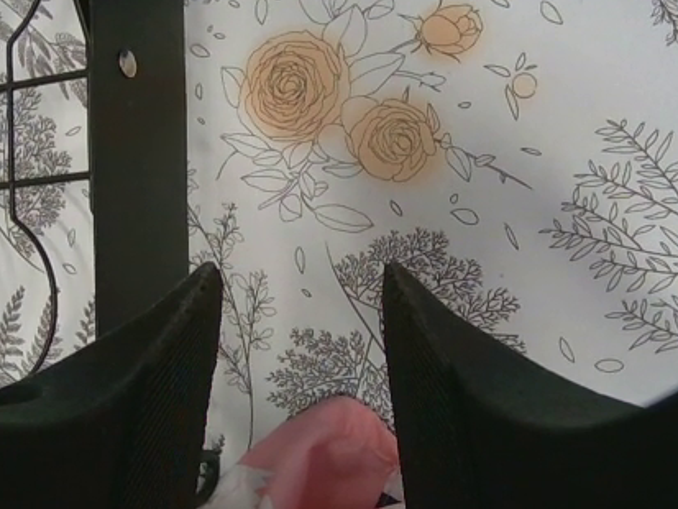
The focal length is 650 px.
gripper approach offset of the floral table cover at pixel [601, 120]: 5.8 centimetres
sideways offset of the floral table cover at pixel [601, 120] from fingertips: Right 8.9 centimetres
